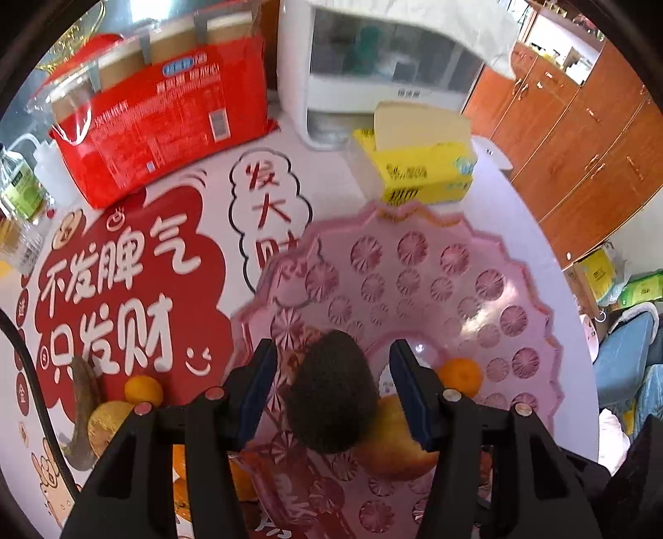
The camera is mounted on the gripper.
I want to know how far point <225, 211> is from the camera. (in cm) Answer in JSON. -> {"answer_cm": 25.6}
Checking: how far is point <484, 197> from point <318, 117> in cm? Answer in JSON. -> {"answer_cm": 26.3}
depth of point <548, 260>
(in cm) Answer in JSON. -> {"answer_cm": 29.1}
